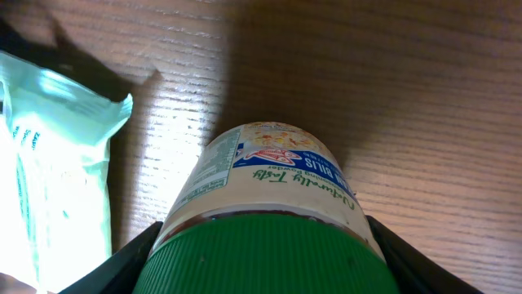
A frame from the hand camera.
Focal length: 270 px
Q: Viewing this photo upside down, on which side of the ribbed green lid does the package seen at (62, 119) appear: right or left?
A: Right.
Q: Does the package fail to be farther from the lens than the ribbed green lid?
A: No.
Q: Which direction, right or left, would the package travel in this view if relocated to the gripper's other side?
A: Right.
Q: Does the ribbed green lid miss out on being the more distant of it and the package from the lens?
A: Yes.
